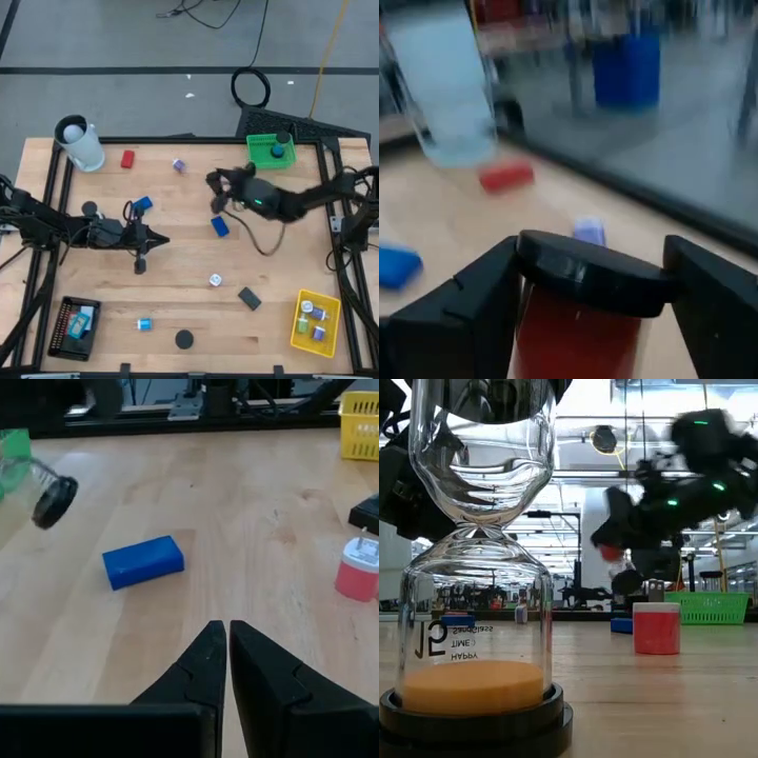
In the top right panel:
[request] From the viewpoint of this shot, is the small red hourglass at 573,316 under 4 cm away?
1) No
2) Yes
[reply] 1
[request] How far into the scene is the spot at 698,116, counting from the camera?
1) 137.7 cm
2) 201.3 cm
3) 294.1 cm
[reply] 3
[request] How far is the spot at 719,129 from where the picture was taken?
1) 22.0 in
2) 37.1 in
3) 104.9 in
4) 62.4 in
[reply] 3
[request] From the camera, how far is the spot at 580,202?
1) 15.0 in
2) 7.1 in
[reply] 1
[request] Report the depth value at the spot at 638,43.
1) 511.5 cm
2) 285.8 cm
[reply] 2
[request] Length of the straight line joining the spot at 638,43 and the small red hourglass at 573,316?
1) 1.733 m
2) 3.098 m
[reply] 2
